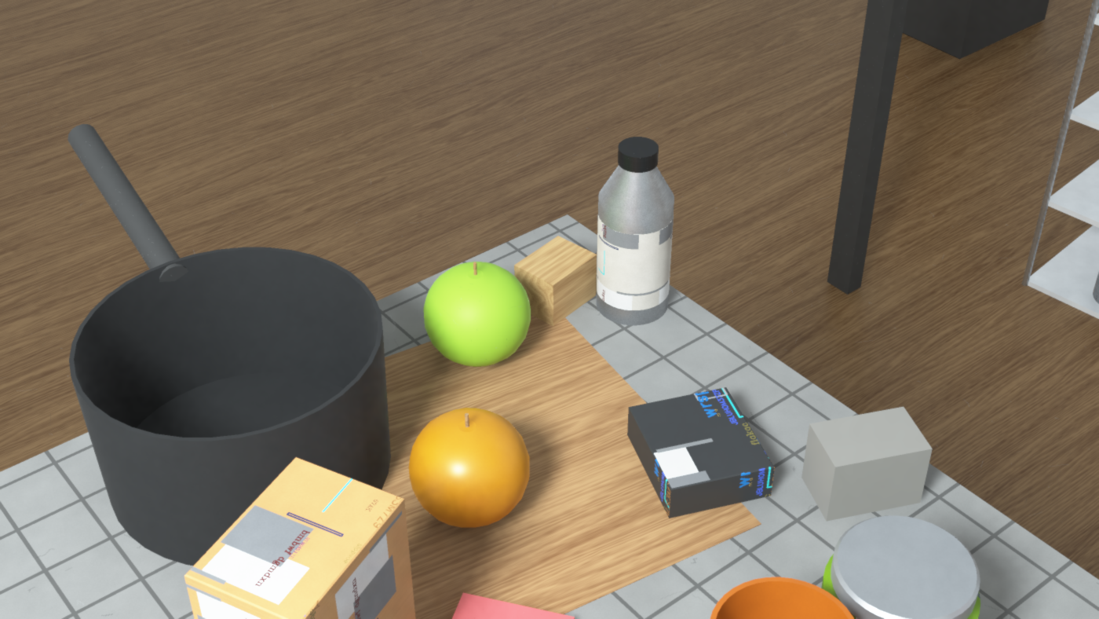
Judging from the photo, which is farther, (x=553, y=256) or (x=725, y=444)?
(x=553, y=256)

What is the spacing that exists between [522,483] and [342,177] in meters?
1.871

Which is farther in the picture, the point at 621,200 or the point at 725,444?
the point at 621,200

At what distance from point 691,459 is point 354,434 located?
0.743 ft

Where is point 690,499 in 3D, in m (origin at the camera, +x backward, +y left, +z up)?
(-0.938, -0.094, -0.126)

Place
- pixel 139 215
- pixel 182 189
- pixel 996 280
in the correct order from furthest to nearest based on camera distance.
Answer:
1. pixel 182 189
2. pixel 996 280
3. pixel 139 215

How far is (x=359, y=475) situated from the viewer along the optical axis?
0.925 metres

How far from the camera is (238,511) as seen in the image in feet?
2.881

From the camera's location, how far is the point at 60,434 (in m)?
2.140

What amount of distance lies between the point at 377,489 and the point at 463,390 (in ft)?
0.987

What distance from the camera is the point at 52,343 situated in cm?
231.2

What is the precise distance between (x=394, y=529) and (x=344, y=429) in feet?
0.504

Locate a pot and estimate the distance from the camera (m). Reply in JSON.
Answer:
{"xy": [221, 376], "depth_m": 1.052}

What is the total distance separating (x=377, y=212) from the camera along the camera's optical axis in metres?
2.613

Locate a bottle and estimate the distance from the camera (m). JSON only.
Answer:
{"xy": [634, 237], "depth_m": 1.058}

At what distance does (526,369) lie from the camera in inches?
42.00

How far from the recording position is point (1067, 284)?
95.03 inches

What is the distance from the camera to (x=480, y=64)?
3070 mm

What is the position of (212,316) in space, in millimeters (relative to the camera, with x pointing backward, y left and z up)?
(-1019, 244, -5)
